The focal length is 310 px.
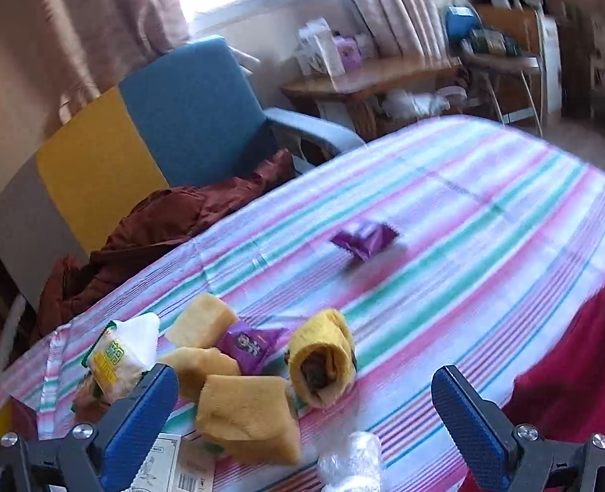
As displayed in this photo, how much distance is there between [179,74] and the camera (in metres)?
0.801

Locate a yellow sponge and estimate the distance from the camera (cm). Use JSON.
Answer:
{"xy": [247, 418], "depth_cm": 15.0}

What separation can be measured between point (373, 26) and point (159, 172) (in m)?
1.102

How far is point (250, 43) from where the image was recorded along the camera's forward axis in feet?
3.448

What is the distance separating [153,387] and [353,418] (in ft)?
0.523

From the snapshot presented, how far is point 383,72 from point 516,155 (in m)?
0.684

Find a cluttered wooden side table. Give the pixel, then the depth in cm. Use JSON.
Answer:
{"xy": [380, 74], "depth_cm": 86.3}

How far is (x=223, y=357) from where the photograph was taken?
216mm

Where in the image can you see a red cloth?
(603, 401)

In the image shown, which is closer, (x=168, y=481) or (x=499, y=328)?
(x=168, y=481)

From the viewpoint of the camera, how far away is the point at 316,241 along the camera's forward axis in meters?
0.363

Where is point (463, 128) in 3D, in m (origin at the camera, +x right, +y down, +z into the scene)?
(0.292, -0.222, 0.475)

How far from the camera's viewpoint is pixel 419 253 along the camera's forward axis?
29.6cm

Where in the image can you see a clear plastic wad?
(350, 475)

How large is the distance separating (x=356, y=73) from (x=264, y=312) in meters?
0.980

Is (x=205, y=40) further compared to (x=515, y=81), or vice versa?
(x=515, y=81)

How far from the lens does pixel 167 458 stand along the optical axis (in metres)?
0.170

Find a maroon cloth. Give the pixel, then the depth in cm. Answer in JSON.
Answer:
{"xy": [167, 222], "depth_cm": 54.7}

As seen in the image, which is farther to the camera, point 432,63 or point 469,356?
point 432,63

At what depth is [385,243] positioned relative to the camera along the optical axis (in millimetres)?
309

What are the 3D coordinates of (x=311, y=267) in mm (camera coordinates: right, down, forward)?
(10, 24, 333)

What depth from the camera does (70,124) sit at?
0.726 m

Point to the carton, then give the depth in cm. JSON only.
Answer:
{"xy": [167, 490], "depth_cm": 14.6}
